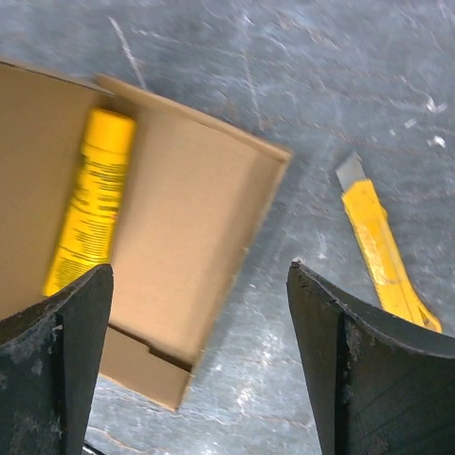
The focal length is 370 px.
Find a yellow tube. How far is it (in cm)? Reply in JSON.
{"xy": [89, 225], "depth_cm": 26.6}
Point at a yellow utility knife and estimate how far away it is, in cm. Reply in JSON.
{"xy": [368, 215], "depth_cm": 25.6}
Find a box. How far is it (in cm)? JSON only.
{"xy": [180, 201], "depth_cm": 28.2}
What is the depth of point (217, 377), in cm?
29.9
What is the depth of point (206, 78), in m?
0.28
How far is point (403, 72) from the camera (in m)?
0.25
